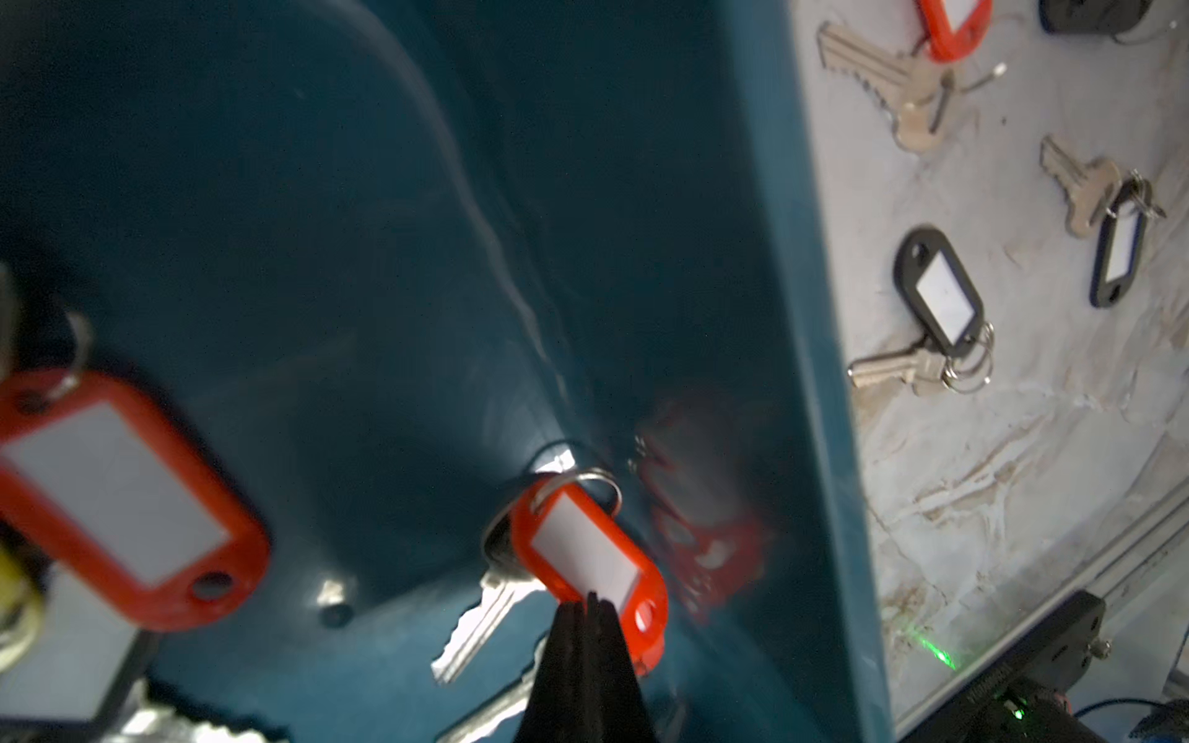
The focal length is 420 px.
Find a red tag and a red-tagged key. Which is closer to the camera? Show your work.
Red tag: at (113, 493), depth ≈ 6.8 cm
Red-tagged key: at (571, 545), depth ≈ 9.8 cm
Depths: 6.8 < 9.8
Closer: red tag
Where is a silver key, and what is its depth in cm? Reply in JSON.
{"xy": [509, 703], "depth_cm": 11.7}
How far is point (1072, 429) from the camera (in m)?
0.20
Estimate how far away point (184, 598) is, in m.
0.08
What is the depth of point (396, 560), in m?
0.10
